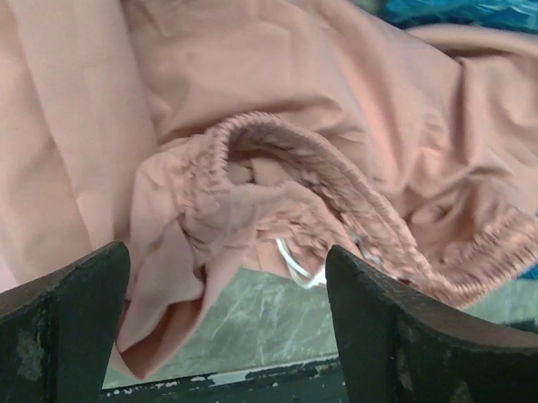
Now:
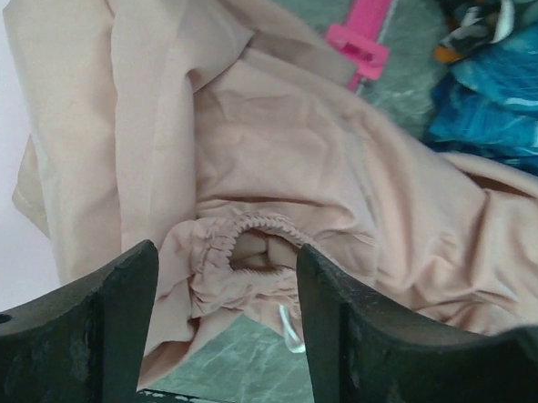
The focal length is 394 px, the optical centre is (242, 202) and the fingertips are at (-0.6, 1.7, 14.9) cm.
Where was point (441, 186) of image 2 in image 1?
[415, 64]
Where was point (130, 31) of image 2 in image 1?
out of view
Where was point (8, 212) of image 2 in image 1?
out of view
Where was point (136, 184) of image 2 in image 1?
[75, 123]
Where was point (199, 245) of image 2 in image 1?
[178, 177]
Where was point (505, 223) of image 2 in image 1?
[485, 90]
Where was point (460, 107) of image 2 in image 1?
out of view
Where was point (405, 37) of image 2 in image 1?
out of view
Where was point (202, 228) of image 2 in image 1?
[176, 157]
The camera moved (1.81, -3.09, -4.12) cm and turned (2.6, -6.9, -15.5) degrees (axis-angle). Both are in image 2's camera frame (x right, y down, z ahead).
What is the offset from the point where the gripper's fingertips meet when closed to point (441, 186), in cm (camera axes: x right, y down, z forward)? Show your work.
In image 1: (415, 64)
Lens distortion: small
With the camera's turn undone = (415, 64) rotated by (-2.6, 6.9, 15.5) degrees = (503, 135)
Disparity in x = 503 - 441 = 62 px
Pixels from centre = 503 - 242 = 261 px
Depth = (focal length · move right - pixels from centre · move ahead) / disparity = (394 · 1.81 - 261 · (-4.12)) / 62 = (713.14 - (-1075.32)) / 62 = 1788.46 / 62 = 28.8 cm
Right of the camera = (x - centre x) · depth / focal length = (441 - 242) · 28.8 / 394 = 14.5 cm
Down from the camera = (y - centre y) · depth / focal length = (186 - 202) · 28.8 / 394 = -1.2 cm
Offset = (right, down, depth) - fingertips = (14.5, -1.2, 28.8) - (-0.6, 1.7, 14.9) = (15.1, -2.9, 13.9) cm
Would closing now pinch that exact spot? no
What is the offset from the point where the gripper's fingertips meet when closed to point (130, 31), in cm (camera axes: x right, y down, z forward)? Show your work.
In image 1: out of view, so can't triangulate
Depth by eye ≈ 20.2 cm
Right of the camera = (x - centre x) · depth / focal length = (130 - 242) · 20.2 / 394 = -5.7 cm
Down from the camera = (y - centre y) · depth / focal length = (31 - 202) · 20.2 / 394 = -8.8 cm
Offset = (right, down, depth) - fingertips = (-5.7, -8.8, 20.2) - (-0.6, 1.7, 14.9) = (-5.1, -10.5, 5.3) cm
Would closing now pinch that exact spot? no
